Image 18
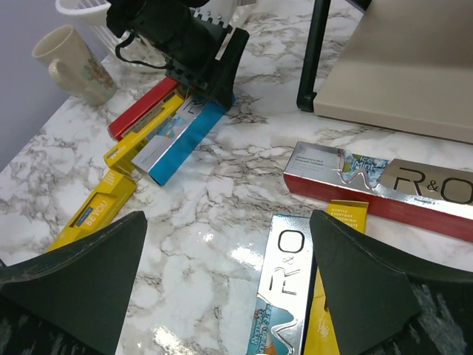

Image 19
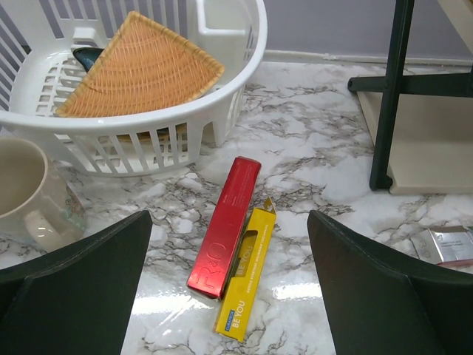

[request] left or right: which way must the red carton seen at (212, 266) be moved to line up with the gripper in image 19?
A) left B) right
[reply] B)
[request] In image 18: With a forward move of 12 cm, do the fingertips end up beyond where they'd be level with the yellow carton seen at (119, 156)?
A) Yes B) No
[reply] B)
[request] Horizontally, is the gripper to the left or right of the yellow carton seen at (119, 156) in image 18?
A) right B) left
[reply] A)
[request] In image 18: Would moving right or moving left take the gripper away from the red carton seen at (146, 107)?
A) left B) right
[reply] B)
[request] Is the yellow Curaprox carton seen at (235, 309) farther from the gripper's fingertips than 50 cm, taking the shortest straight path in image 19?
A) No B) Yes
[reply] A)
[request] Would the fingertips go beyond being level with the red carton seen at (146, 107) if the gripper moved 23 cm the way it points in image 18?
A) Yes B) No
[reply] B)
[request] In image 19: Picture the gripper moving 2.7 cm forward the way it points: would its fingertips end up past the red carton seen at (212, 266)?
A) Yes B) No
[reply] B)
